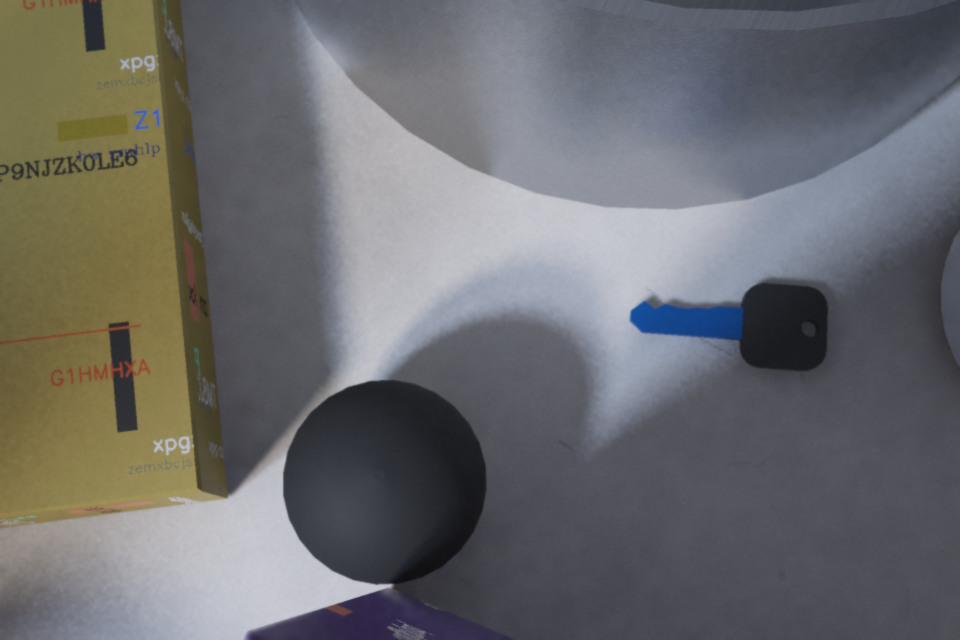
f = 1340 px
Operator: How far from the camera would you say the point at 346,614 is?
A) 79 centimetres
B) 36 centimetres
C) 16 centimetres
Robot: C)
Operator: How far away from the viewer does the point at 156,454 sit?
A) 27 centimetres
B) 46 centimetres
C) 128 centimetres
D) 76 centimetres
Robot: A)
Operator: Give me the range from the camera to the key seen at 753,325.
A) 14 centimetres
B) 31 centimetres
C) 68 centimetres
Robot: B)
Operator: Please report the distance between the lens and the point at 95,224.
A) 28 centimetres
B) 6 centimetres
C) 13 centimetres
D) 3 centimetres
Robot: A)
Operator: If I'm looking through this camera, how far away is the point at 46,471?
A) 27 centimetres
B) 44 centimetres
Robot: A)
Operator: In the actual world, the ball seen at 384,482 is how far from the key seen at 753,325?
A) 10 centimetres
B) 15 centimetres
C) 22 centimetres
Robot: A)
